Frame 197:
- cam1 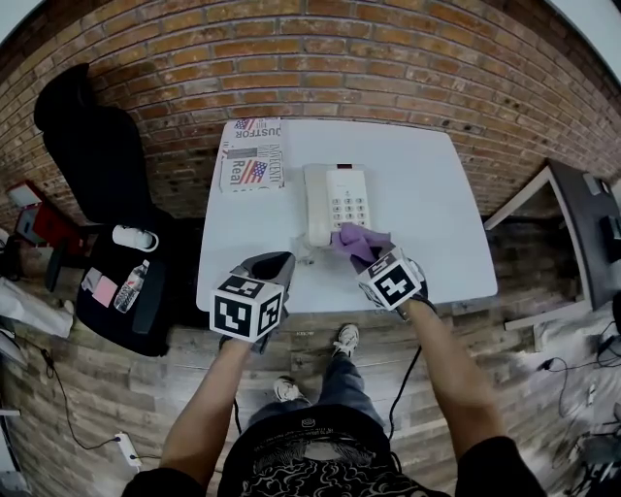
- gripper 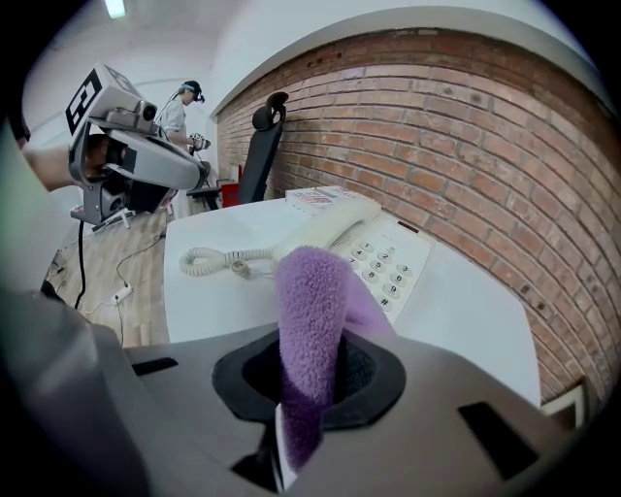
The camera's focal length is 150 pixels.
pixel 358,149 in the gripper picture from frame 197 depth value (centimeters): 48.3
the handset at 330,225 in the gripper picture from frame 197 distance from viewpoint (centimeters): 17.9
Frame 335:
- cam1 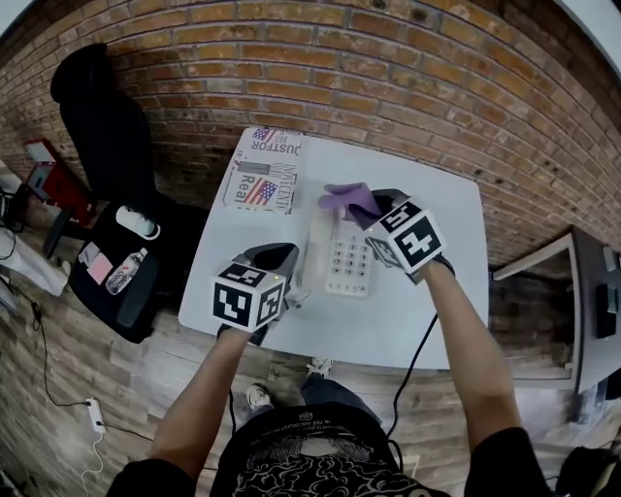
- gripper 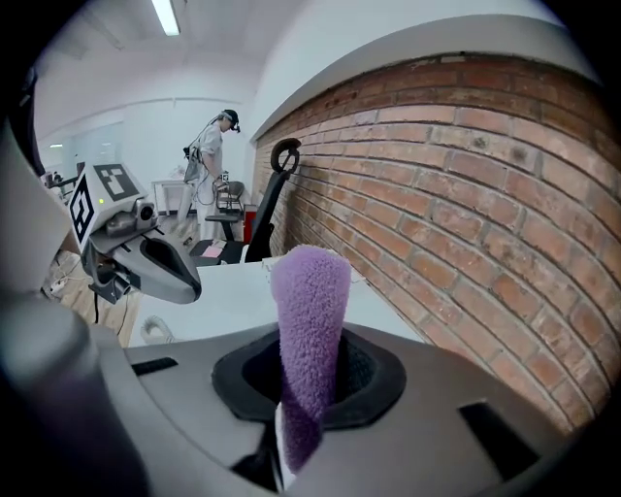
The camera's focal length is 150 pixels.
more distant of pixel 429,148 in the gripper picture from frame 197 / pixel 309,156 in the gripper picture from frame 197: pixel 309,156 in the gripper picture from frame 197
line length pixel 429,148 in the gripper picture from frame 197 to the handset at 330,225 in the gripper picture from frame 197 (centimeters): 44.3
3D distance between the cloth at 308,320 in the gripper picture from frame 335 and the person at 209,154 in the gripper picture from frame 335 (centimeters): 164.1
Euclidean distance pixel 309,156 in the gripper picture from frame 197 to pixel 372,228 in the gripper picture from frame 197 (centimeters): 63.0
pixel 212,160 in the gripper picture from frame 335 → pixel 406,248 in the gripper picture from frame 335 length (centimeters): 163.2
